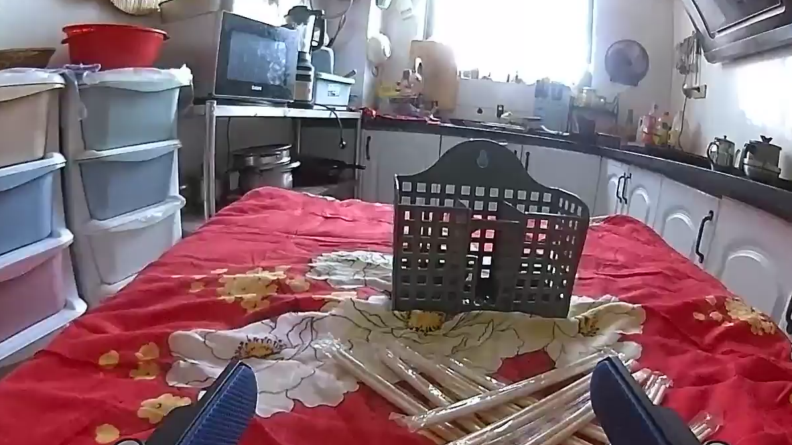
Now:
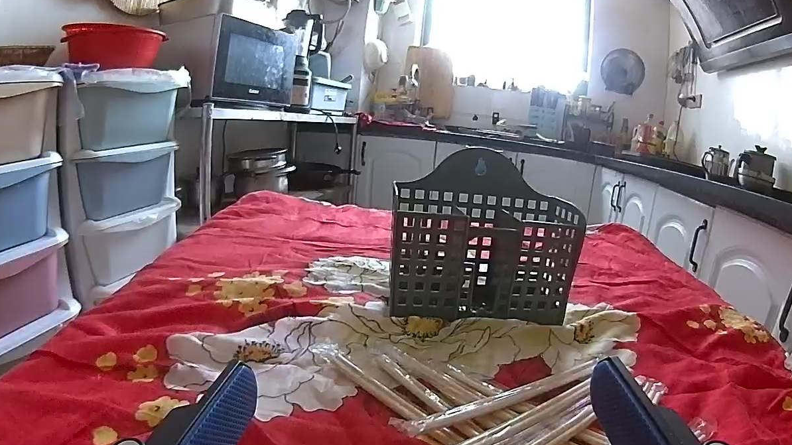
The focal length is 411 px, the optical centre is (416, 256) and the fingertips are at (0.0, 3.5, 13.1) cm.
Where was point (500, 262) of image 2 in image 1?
[503, 254]
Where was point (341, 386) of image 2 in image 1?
[343, 381]
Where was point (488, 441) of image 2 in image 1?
[490, 436]
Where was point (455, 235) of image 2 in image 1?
[457, 228]
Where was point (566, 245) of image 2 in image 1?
[569, 236]
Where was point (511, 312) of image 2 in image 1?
[514, 304]
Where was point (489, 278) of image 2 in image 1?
[493, 271]
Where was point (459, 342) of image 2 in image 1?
[462, 335]
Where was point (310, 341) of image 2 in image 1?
[312, 336]
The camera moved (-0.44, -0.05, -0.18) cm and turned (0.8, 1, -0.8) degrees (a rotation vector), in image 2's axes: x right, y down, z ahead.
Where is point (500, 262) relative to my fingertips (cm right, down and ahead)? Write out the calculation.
In image 1: (503, 254)
Lens distortion: small
Without the rotation = (503, 254) rotated by (-0.8, -1, 0.8) degrees = (496, 261)
Parallax in x = 496 − 500 = -4 px, too small to triangulate
Estimated depth ≈ 35.7 cm
Right of the camera = (x − centre x) × depth / focal length = (500 − 416) × 35.7 / 411 = 7.3 cm
Down from the camera = (y − centre y) × depth / focal length = (262 − 256) × 35.7 / 411 = 0.5 cm
From the fingertips = (right, down, depth) − fingertips = (7.3, 0.5, 35.7) − (0.0, 3.5, 13.1) = (7.3, -3.0, 22.6) cm
Would closing now pinch that exact spot? no
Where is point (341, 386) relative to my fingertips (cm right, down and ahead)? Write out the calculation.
In image 1: (343, 381)
Lens distortion: small
Without the rotation = (343, 381) rotated by (-0.8, -1, 0.8) degrees = (333, 387)
Parallax in x = 333 − 341 = -8 px, too small to triangulate
Estimated depth ≈ 26.9 cm
Right of the camera ≈ -5.2 cm
Down from the camera ≈ 8.9 cm
From the fingertips = (right, down, depth) − fingertips = (-5.2, 8.9, 26.9) − (0.0, 3.5, 13.1) = (-5.2, 5.4, 13.8) cm
Would closing now pinch that exact spot? no
